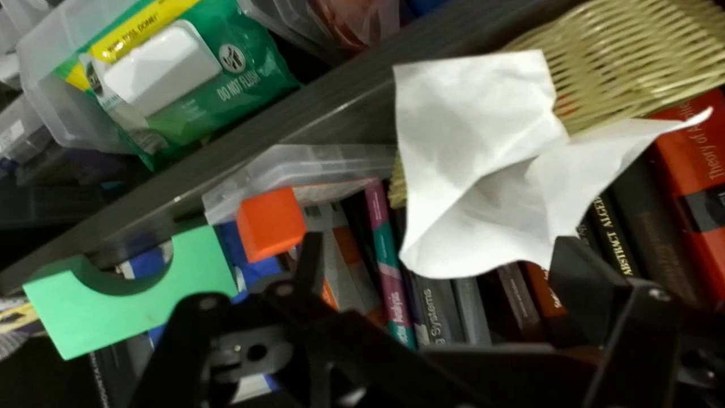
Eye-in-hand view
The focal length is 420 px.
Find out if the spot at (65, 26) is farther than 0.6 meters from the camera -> no
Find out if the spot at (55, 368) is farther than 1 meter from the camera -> no
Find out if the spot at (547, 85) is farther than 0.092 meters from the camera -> yes
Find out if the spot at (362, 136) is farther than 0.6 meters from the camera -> no
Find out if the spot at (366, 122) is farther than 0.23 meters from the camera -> yes
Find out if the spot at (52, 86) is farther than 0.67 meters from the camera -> no
